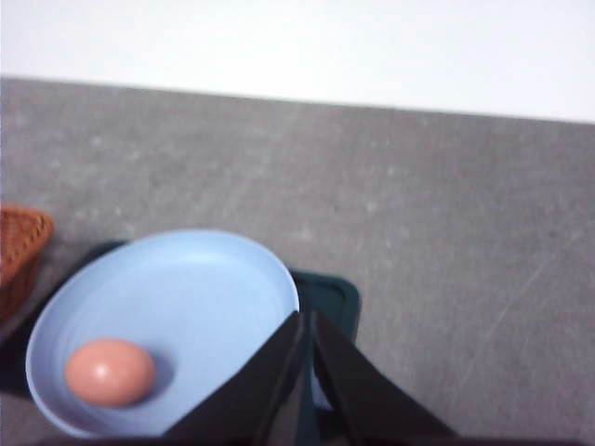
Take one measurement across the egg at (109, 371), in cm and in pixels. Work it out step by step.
Actual span ≈ 4.4 cm
Edge pixels: (109, 338), (109, 407)
Span in the image = 407 - 338 = 69 px
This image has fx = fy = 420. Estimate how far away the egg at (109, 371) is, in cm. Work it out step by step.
Distance from the camera = focal length * actual span / span in the image = 420 * 4.4 / 69 = 26.8 cm
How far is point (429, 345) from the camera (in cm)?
33.9
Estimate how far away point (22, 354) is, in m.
0.33
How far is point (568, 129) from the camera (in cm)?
63.3
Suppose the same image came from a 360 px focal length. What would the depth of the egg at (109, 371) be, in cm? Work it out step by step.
Distance from the camera = focal length * actual span / span in the image = 360 * 4.4 / 69 = 23.0 cm
